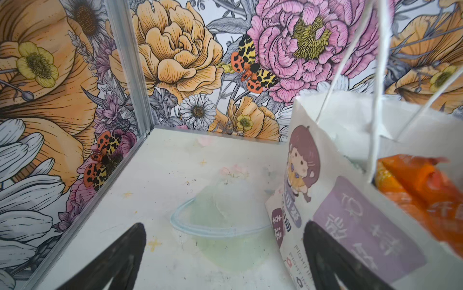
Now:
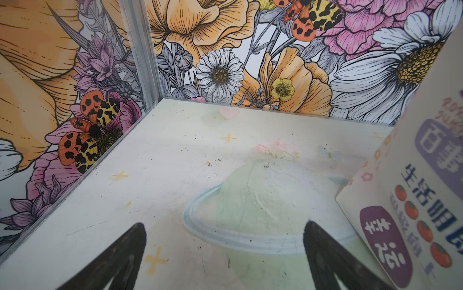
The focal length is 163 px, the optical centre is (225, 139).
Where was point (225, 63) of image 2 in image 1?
[202, 103]
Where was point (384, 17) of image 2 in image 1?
[304, 83]
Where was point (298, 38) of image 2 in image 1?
[252, 91]
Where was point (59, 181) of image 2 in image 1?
[83, 198]
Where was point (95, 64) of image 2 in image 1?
[106, 113]
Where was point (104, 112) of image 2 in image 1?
[111, 145]
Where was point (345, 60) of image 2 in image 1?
[284, 106]
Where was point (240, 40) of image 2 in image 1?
[212, 90]
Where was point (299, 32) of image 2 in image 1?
[251, 87]
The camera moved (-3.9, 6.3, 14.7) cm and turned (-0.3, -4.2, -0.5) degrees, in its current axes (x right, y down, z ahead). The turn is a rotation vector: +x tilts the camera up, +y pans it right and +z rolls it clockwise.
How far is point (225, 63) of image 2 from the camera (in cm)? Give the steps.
In image 1: (202, 103)
Lens distortion: small
Without the rotation = (202, 103) rotated by (0.3, 4.2, 0.5) degrees = (214, 102)
Shift in y = 102 − 63 = 39 px
Pixels from centre = 102 − 139 = -37 px
Depth = (focal length × move down − pixels from centre × move ahead) ÷ shift = (163 × 6.3 − (-37) × 14.7) ÷ 39 = (1026.9 − (-543.9)) ÷ 39 = 1570.8 ÷ 39 = 40.3 cm
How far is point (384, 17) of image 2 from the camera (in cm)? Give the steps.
In image 1: (304, 83)
Lens distortion: small, but non-square pixels can throw off triangulation
Depth by eye ≈ 31.0 cm
